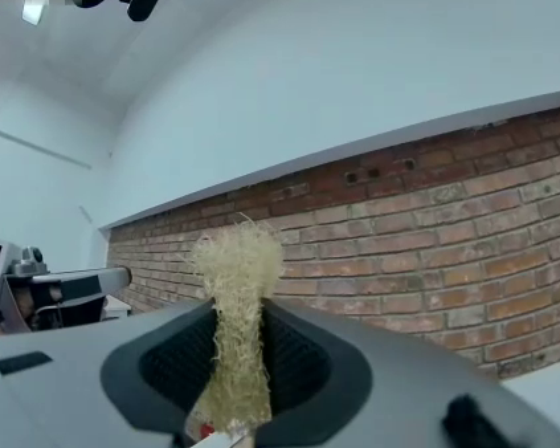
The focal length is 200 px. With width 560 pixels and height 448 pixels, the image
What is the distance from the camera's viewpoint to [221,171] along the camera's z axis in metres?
0.806

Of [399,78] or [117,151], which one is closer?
[399,78]

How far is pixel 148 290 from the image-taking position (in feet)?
3.769

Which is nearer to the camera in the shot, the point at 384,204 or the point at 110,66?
the point at 384,204

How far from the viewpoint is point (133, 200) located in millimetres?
1219

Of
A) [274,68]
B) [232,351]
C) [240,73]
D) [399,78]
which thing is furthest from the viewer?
[240,73]

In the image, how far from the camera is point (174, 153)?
1.048m

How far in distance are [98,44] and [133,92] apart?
29.37 inches

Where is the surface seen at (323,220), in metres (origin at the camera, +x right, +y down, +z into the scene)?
(0.156, -0.011, 0.720)

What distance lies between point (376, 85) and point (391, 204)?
38.7 cm

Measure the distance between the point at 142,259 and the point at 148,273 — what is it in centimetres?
16.5

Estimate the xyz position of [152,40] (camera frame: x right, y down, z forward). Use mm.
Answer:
(-1197, -1853, 1253)

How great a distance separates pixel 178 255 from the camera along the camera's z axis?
3.484ft

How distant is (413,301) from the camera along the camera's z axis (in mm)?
547

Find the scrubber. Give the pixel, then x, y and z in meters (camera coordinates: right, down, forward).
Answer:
(240, 326), at (-0.018, 0.052, 0.094)

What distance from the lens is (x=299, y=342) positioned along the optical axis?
77 millimetres

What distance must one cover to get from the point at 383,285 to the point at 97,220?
8.445 feet

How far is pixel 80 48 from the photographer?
39.29 inches
